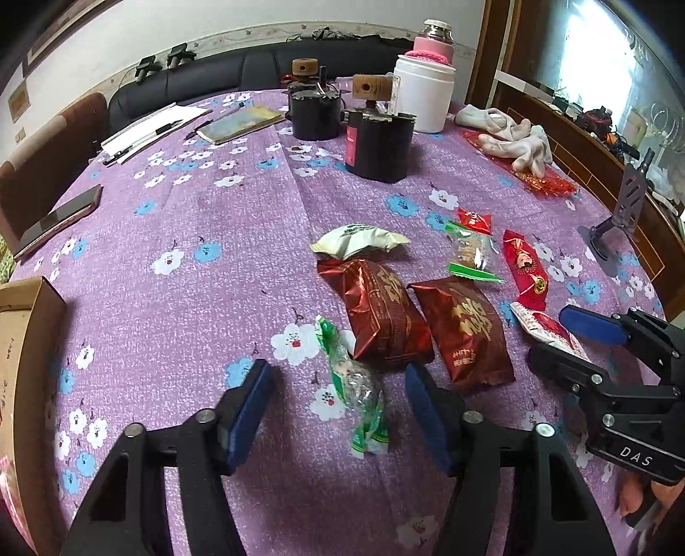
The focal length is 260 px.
- Viewed upside down, would the pale green packet at (x=360, y=240) look higher in the photo than the white jar?
- Yes
- If a spotlight sweeping sideways lit the red candy at (x=525, y=270) first and then the pale green packet at (x=360, y=240), which way was it moving, right or left?
- Left
- Of the white jar and the pale green packet at (x=360, y=240), is the pale green packet at (x=360, y=240) the one that isn't nearer the camera?
- No
- To tow the red candy at (x=525, y=270) over to the pale green packet at (x=360, y=240), which way should the robot drag it, right or left?
- Left
- Which direction should the white jar be pushed, away from the camera or toward the camera, so it ends up the same distance from the lens as the pale green packet at (x=360, y=240)?
- Toward the camera
